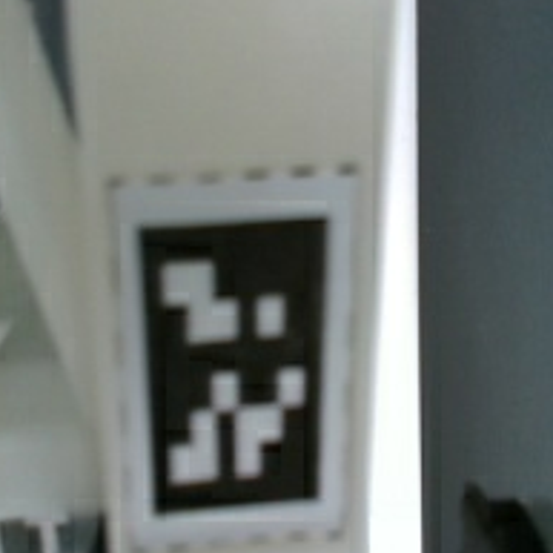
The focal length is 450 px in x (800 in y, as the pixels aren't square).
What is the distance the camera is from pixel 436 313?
7.26 inches

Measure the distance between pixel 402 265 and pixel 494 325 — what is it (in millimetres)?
64

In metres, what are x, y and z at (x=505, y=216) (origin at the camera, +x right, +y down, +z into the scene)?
(0.090, -0.013, 0.177)

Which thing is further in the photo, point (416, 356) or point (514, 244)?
point (514, 244)

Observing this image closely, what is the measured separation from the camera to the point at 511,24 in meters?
0.162

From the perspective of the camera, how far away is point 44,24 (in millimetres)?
157

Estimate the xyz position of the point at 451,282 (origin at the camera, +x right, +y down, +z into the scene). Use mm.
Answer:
(71, 1, 182)

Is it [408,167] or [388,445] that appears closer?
[408,167]

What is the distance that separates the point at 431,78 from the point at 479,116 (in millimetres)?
21

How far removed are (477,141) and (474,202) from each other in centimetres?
1.3

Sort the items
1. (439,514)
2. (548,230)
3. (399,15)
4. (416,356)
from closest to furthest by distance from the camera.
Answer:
1. (399,15)
2. (416,356)
3. (548,230)
4. (439,514)

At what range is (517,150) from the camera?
0.564 ft

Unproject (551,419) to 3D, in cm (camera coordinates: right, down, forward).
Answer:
(12.2, 3.6, 19.8)

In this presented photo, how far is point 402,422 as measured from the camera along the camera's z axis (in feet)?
0.527

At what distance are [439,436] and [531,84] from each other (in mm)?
88

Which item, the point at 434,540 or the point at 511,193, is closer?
the point at 511,193

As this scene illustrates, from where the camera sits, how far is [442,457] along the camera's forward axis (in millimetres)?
199

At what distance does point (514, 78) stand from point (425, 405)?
0.264 ft

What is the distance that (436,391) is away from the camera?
192 millimetres

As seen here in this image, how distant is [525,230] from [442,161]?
39 mm

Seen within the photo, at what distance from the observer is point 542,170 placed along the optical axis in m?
0.174

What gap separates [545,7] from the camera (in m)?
0.162

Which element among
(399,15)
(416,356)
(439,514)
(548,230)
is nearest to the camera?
(399,15)
